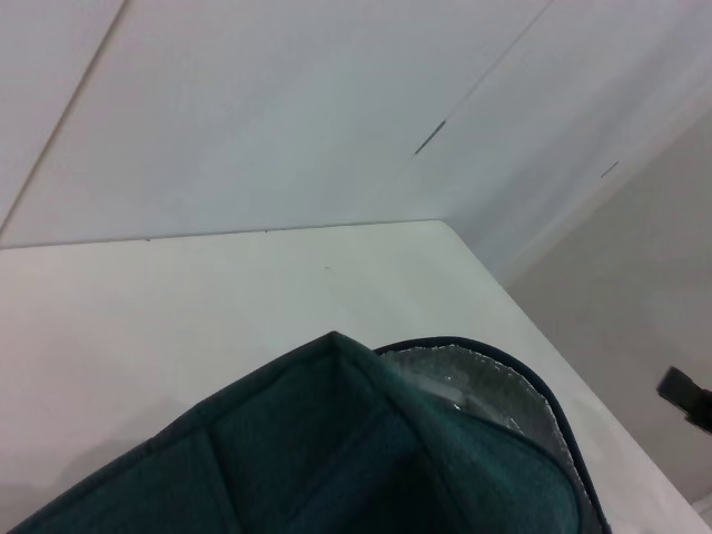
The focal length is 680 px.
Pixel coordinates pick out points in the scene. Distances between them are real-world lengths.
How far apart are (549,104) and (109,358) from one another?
22.87 inches

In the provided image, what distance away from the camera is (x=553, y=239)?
63.23 inches

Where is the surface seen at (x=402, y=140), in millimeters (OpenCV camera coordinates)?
(48, -117, 614)

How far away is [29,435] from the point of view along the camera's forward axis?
336 millimetres

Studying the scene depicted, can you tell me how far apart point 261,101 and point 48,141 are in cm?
13.6

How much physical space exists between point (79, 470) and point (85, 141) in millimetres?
171

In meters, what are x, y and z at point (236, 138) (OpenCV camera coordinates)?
(-0.075, -0.088, 0.452)

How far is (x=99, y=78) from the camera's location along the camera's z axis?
1.108 ft

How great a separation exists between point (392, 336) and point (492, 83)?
253 millimetres

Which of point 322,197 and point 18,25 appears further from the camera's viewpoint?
point 322,197

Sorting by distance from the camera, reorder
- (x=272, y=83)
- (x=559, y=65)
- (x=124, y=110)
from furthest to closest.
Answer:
1. (x=559, y=65)
2. (x=272, y=83)
3. (x=124, y=110)

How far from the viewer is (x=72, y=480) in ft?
1.103

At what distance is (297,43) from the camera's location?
409mm

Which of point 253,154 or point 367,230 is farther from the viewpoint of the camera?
point 367,230

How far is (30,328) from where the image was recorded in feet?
1.237

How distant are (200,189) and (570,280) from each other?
55.02 inches

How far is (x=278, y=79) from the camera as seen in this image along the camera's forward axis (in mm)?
427

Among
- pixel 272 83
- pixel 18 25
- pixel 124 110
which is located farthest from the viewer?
pixel 272 83

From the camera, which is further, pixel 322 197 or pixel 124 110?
pixel 322 197

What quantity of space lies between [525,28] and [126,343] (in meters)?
0.414

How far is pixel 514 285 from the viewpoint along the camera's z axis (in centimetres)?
176.7

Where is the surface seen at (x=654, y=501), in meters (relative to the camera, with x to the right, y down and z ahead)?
(0.332, 0.252, 0.743)

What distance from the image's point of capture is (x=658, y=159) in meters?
1.586
